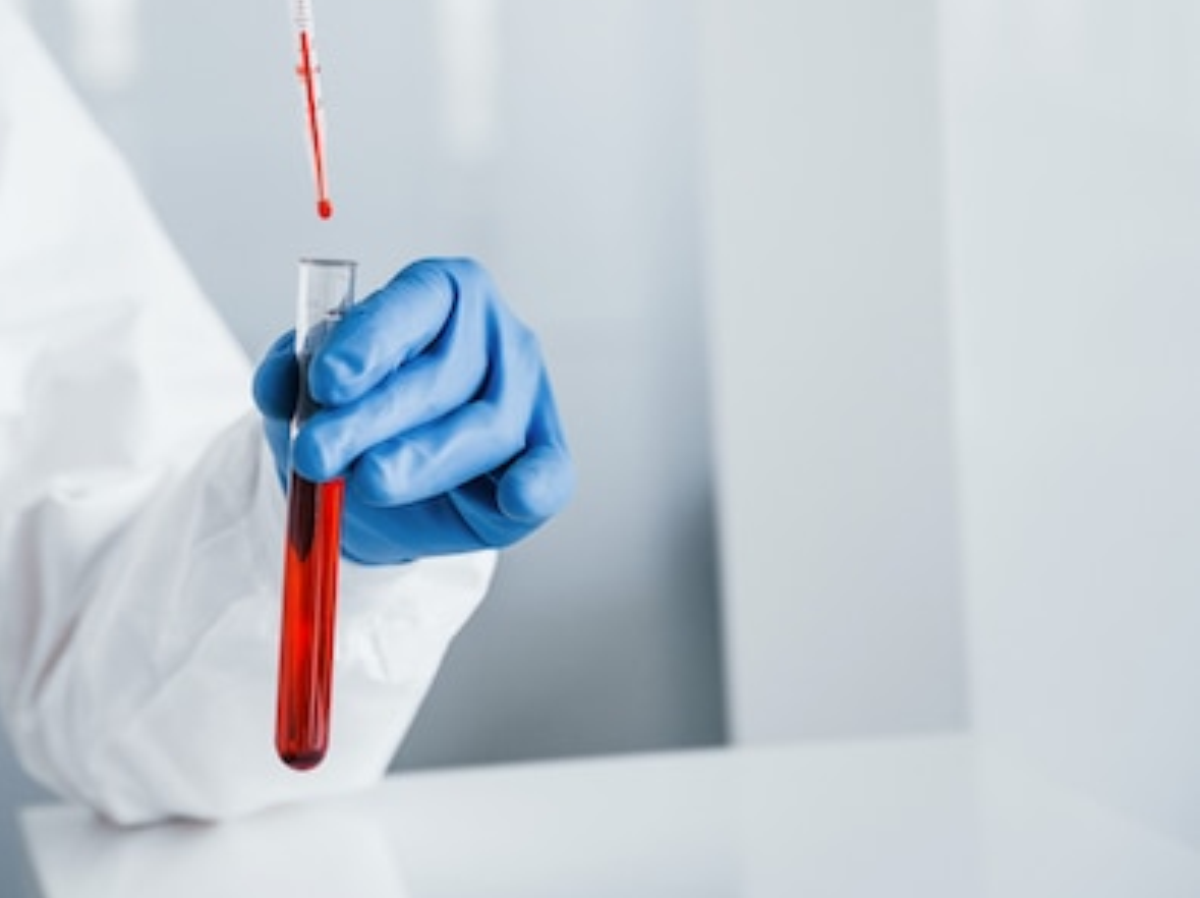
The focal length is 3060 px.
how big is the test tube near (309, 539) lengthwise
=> Maybe 14.4 centimetres.
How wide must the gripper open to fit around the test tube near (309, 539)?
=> I'd say 1.4 centimetres.
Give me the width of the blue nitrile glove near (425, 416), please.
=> I'd put it at 8.6 centimetres.
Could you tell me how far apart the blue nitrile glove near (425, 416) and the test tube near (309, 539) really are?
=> Around 6.7 centimetres.
